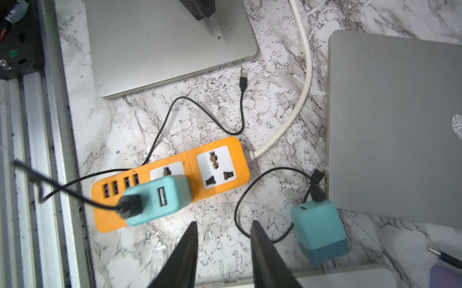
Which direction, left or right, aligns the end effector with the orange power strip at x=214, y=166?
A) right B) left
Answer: B
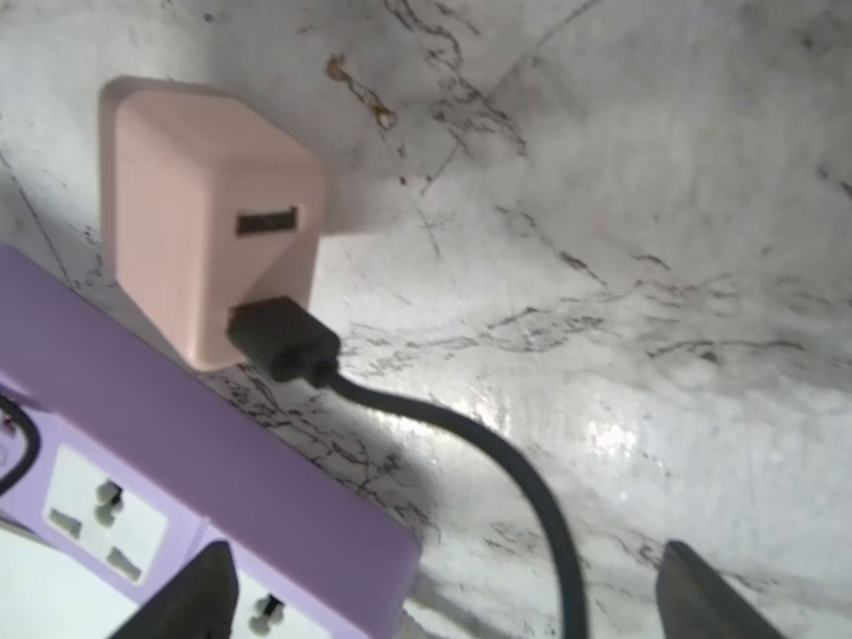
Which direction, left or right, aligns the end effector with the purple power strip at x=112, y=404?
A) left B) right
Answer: A
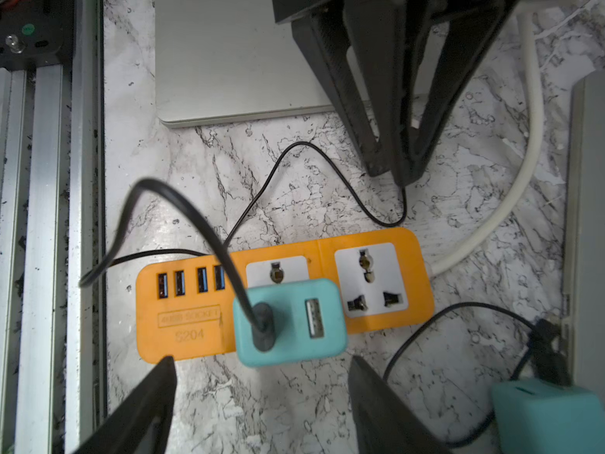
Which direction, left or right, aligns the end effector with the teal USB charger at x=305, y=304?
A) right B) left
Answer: A
